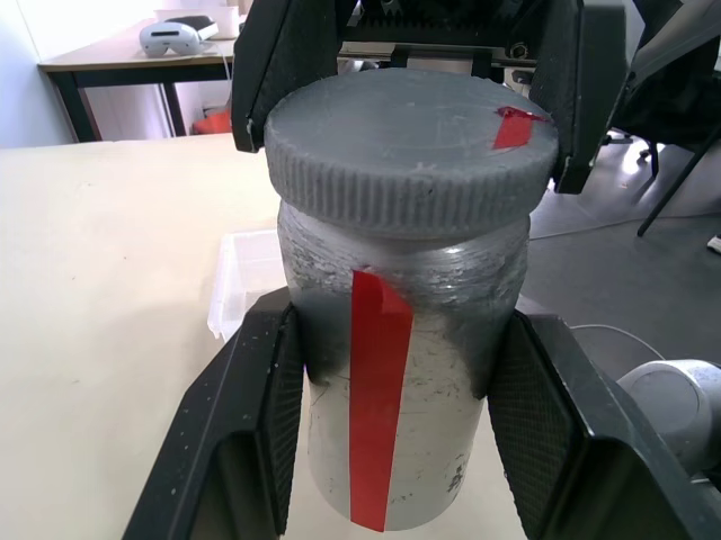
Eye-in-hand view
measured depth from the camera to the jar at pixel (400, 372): 8 centimetres
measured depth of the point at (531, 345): 7 centimetres
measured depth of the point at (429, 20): 12 centimetres
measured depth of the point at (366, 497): 10 centimetres
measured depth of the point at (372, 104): 7 centimetres
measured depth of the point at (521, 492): 7 centimetres
